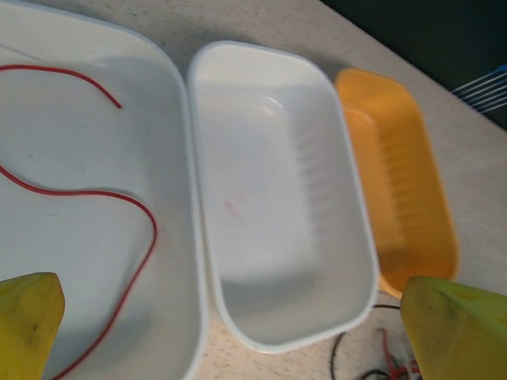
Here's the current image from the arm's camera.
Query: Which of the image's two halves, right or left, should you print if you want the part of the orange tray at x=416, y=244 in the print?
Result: right
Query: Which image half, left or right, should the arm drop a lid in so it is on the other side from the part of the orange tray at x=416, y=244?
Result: left
